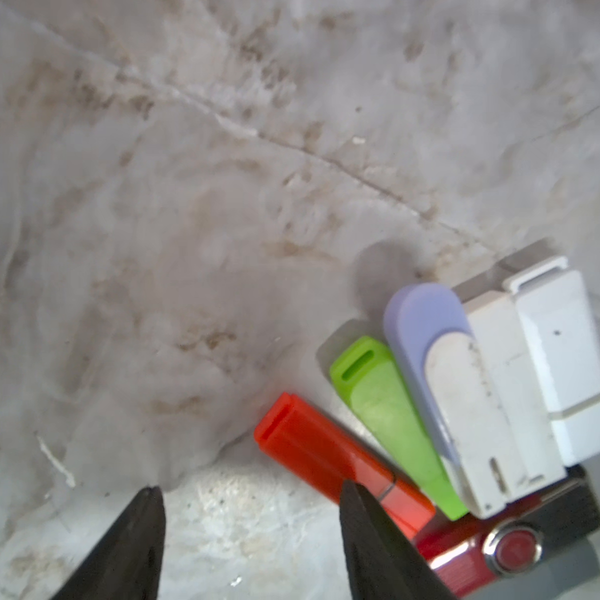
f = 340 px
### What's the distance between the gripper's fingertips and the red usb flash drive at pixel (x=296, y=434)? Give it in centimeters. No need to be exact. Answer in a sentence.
Measured from the fingertips, the red usb flash drive at pixel (x=296, y=434) is 2 cm away.

